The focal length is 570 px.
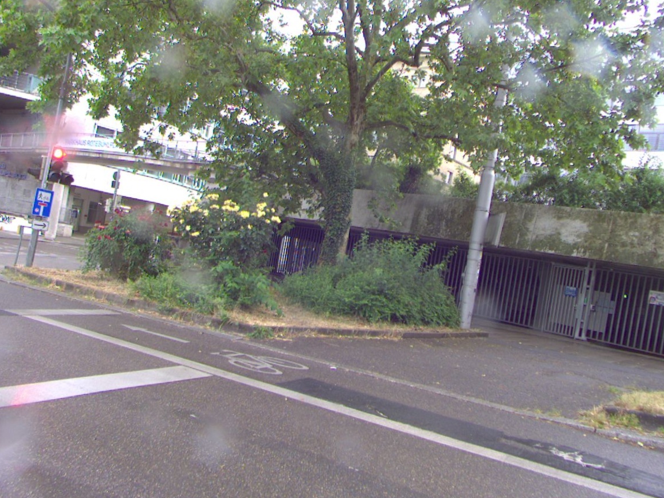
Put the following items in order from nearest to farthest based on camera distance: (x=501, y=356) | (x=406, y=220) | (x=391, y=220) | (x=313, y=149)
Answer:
1. (x=501, y=356)
2. (x=313, y=149)
3. (x=391, y=220)
4. (x=406, y=220)

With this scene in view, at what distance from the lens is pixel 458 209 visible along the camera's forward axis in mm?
20859

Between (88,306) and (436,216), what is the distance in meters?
13.8

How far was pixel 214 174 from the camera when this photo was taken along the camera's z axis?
81.5 ft

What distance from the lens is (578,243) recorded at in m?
17.9

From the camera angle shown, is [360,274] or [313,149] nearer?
[360,274]

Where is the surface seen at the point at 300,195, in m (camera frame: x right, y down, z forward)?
(-1.16, -1.91, 21.05)

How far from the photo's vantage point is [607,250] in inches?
686

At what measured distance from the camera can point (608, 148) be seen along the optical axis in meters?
10.7

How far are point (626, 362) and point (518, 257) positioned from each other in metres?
9.84

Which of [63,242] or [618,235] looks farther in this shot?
[63,242]

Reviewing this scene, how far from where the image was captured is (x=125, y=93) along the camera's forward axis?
17650 millimetres

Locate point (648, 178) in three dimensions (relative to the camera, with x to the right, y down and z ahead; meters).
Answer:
(9.83, -2.09, 17.63)

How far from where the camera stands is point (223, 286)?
11.3m

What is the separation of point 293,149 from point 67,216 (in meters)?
28.0

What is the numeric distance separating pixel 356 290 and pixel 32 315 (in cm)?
661

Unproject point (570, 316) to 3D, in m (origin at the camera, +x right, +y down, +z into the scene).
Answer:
(7.97, 2.17, 18.97)

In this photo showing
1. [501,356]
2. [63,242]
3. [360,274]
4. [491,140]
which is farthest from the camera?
[63,242]

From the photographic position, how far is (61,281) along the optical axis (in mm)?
12539

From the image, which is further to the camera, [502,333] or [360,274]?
[502,333]

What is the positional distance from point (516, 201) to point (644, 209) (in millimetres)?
4110

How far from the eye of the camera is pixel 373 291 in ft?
42.0

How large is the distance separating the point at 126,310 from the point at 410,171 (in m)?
15.2
